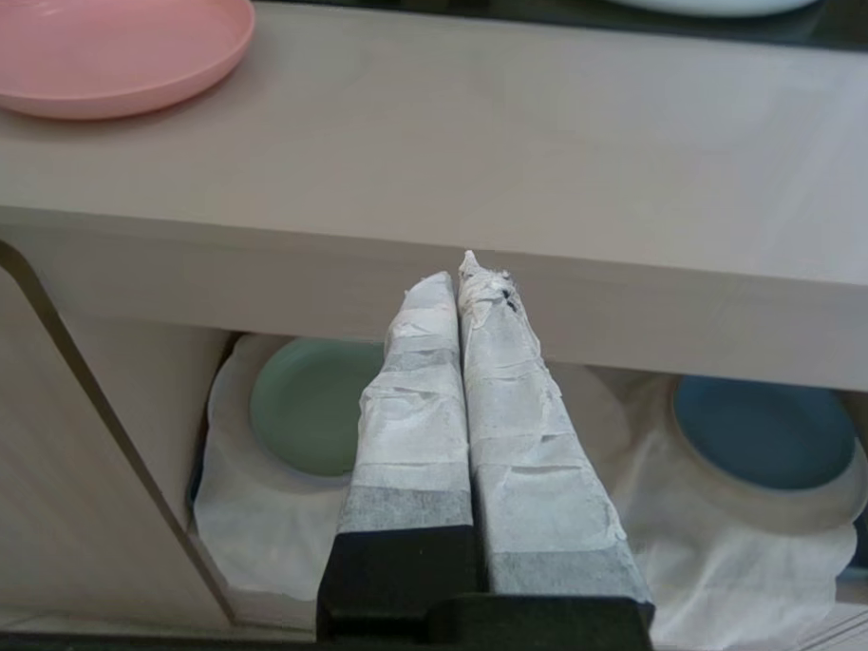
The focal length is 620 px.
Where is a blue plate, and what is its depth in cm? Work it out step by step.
Pixel: (761, 432)
Edges: (679, 427), (854, 445)
Span in the image = √((854 - 679)² + (445 - 427)²) = 176 px
True span ≈ 19.9 cm
Depth = focal length × true span / span in the image = 620 × 19.9 / 176 = 70.1 cm
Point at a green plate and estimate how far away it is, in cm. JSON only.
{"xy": [303, 410], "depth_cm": 72.9}
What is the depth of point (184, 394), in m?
0.649
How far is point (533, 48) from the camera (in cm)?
45.9
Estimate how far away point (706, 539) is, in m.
0.666
